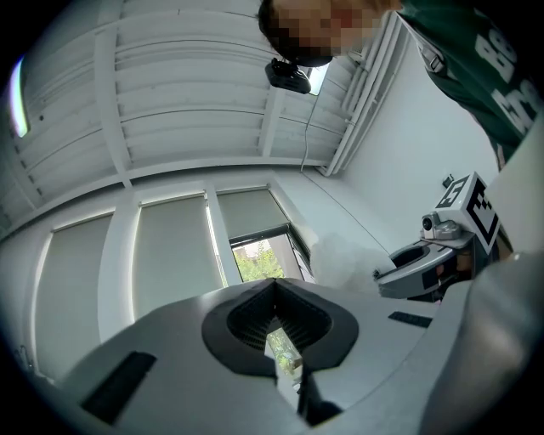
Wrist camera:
<question>Depth to the point at x=208, y=261, please.
(a) 6.0 feet
(b) 1.6 feet
(c) 3.1 feet
(d) 11.6 feet</question>
<answer>(c)</answer>
<question>The point at x=224, y=149 — depth?
(a) 20.9 feet
(b) 12.7 feet
(c) 7.7 feet
(d) 4.7 feet</question>
<answer>(d)</answer>
<question>How far away from the viewer does the point at x=377, y=200 sit?
(a) 8.8 feet
(b) 4.3 feet
(c) 6.1 feet</question>
<answer>(c)</answer>
<question>Now determine: the point at x=384, y=213 or the point at x=217, y=194, which is farther from the camera?
(a) the point at x=217, y=194
(b) the point at x=384, y=213</question>
<answer>(b)</answer>
<question>How much distance lies between the point at x=171, y=139 and the point at x=224, y=149, point to point?
(a) 3.5 feet
(b) 2.1 feet
(c) 6.0 feet</question>
<answer>(b)</answer>
